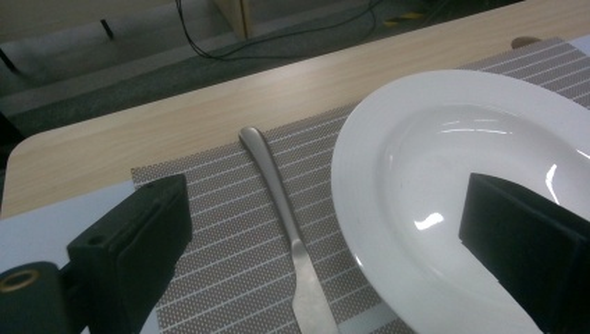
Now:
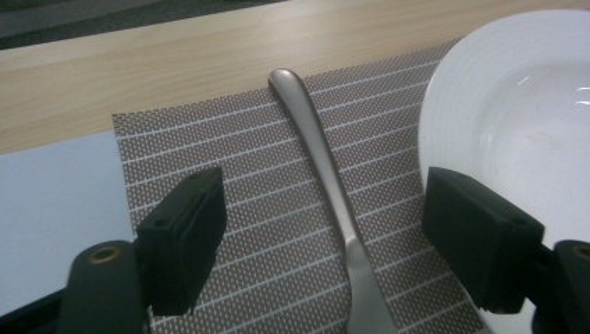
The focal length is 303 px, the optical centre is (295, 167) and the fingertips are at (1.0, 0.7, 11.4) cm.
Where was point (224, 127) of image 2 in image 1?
[208, 171]
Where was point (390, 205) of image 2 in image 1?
[326, 216]
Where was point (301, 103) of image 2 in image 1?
[261, 150]
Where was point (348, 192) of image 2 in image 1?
[296, 210]
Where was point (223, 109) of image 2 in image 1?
[207, 158]
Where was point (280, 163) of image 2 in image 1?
[247, 193]
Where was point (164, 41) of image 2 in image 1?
[167, 112]
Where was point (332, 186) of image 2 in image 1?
[283, 206]
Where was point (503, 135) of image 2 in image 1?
[405, 160]
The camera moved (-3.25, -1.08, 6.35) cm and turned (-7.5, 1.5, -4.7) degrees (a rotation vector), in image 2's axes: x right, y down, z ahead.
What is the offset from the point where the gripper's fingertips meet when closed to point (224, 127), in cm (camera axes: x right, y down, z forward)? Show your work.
Same point in image 1: (208, 171)
Lens distortion: small
Corrected for the turn = (208, 171) rotated by (7.5, -1.5, 4.7) degrees = (200, 123)
Disparity in x = 200 − 224 = -24 px
Pixels from centre = 200 − 295 = -95 px
Depth = (focal length × move right − pixels from centre × move ahead) ÷ disparity = (303 × (-3.25) − (-95) × 6.35) ÷ (-24) = (-984.75 − (-603.25)) ÷ (-24) = -381.5 ÷ (-24) = 15.9 cm
Right of the camera = (x − centre x) × depth ÷ focal length = (224 − 295) × 15.9 ÷ 303 = -3.7 cm
Down from the camera = (y − centre y) × depth ÷ focal length = (127 − 167) × 15.9 ÷ 303 = -2.1 cm
Offset = (right, down, depth) − fingertips = (-3.7, -2.1, 15.9) − (1.0, 0.7, 11.4) = (-4.7, -2.8, 4.5) cm
Between the fingers? no
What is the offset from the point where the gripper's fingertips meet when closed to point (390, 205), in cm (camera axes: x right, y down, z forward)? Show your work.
Same point in image 1: (326, 216)
Lens distortion: small
Corrected for the turn = (326, 216) rotated by (7.5, -1.5, 4.7) degrees = (315, 178)
Disparity in x = 315 − 390 = -75 px
Pixels from centre = 315 − 295 = 20 px
Depth = (focal length × move right − pixels from centre × move ahead) ÷ disparity = (303 × (-3.25) − 20 × 6.35) ÷ (-75) = (-984.75 − 127) ÷ (-75) = -1111.75 ÷ (-75) = 14.8 cm
Right of the camera = (x − centre x) × depth ÷ focal length = (390 − 295) × 14.8 ÷ 303 = 4.6 cm
Down from the camera = (y − centre y) × depth ÷ focal length = (205 − 167) × 14.8 ÷ 303 = 1.9 cm
Offset = (right, down, depth) − fingertips = (4.6, 1.9, 14.8) − (1.0, 0.7, 11.4) = (3.6, 1.2, 3.4) cm
Between the fingers? no
